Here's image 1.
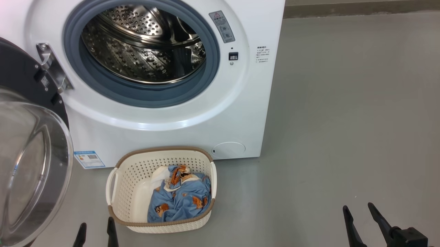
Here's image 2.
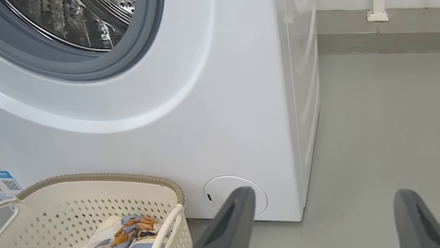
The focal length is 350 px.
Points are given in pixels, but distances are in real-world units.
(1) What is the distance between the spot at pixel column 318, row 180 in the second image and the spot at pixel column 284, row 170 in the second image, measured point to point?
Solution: The distance is about 18.7 cm.
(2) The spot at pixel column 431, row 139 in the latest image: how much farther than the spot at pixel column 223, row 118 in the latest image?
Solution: By about 19.9 cm.
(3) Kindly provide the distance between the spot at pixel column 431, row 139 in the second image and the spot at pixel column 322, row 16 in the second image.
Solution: It's about 64.0 cm.
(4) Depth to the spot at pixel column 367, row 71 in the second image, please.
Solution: Around 99.0 cm.
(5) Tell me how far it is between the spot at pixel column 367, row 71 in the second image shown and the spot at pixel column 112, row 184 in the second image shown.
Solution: I'd say 74.0 cm.
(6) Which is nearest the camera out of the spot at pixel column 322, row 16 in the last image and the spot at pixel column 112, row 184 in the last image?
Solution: The closer one is the spot at pixel column 112, row 184 in the last image.
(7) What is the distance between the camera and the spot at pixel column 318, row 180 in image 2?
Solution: Around 67.5 cm.
